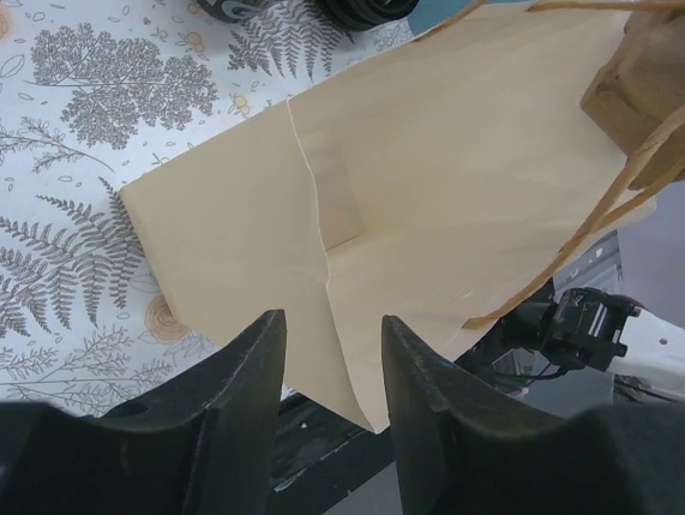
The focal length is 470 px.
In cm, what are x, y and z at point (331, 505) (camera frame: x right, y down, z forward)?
(-1.1, 25.5, 47.4)

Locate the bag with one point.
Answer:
[442,191]

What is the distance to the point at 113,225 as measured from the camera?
1.162 feet

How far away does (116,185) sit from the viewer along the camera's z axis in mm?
355

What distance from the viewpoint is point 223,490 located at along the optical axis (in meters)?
0.071

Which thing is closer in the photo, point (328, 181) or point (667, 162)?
point (667, 162)

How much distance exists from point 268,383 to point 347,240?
1.126 feet

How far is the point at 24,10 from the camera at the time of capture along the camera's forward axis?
32.0cm

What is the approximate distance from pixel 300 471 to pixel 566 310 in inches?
13.18

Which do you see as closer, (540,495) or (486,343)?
(540,495)

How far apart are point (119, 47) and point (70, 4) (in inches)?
1.57

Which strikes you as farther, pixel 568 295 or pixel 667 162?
pixel 568 295

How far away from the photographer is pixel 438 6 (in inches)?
18.94

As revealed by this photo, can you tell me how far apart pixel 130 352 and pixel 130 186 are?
0.422 feet

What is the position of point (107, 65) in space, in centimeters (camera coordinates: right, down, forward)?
(-17.6, -14.4, 35.0)

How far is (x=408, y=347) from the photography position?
0.109 m

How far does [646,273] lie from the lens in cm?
75.8

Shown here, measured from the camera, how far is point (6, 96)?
1.034ft
